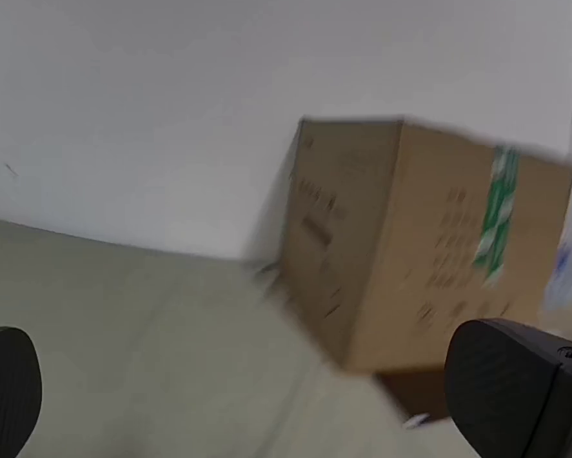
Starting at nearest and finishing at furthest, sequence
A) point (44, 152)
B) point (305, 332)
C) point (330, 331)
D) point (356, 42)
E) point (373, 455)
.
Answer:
point (373, 455) → point (330, 331) → point (305, 332) → point (44, 152) → point (356, 42)

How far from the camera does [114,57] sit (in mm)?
940

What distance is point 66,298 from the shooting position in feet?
2.312

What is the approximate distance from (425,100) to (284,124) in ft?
1.770

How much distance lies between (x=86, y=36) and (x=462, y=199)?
3.643 feet

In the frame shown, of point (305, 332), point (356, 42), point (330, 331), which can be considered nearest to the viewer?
point (330, 331)

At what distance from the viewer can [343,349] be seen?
700mm

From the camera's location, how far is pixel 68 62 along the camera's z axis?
907 mm

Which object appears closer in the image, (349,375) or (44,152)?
(349,375)

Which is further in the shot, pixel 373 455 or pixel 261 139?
pixel 261 139

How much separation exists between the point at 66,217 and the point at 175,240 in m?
0.367

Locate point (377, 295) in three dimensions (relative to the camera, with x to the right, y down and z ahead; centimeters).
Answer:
(16.6, 12.5, 65.9)

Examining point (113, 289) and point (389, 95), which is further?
point (389, 95)

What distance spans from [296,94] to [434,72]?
1.790 ft

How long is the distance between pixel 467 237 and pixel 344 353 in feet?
1.054

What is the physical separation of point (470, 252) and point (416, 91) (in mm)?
754

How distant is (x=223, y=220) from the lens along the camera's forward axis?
117.6 centimetres

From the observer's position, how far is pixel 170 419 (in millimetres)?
488

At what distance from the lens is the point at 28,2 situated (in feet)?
2.642

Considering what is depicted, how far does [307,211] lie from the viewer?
0.991 meters

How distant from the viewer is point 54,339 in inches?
22.33

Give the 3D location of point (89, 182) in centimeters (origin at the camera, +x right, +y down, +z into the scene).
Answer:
(-61.5, -12.4, 103.5)

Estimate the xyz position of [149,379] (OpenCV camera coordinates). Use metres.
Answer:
(-0.215, 0.259, 0.557)
